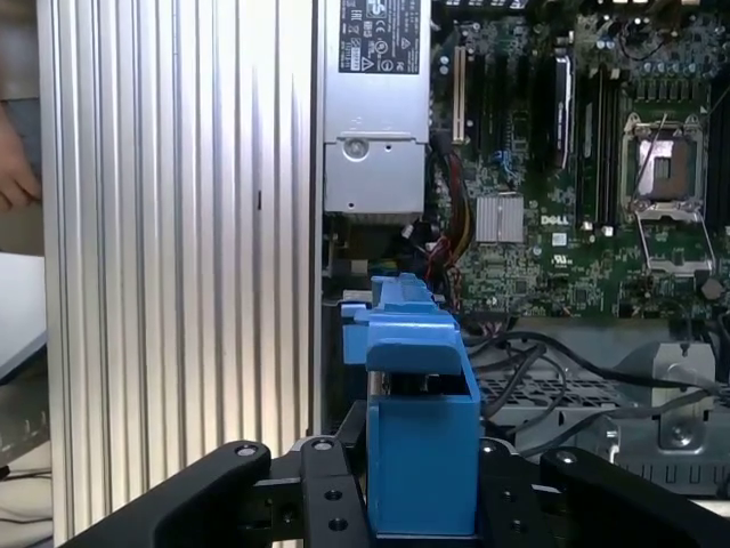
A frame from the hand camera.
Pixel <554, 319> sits 447 millimetres from the camera.
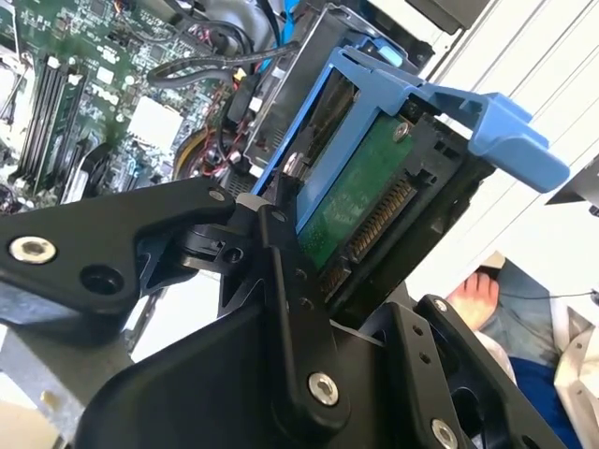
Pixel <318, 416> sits 60 millimetres from the camera.
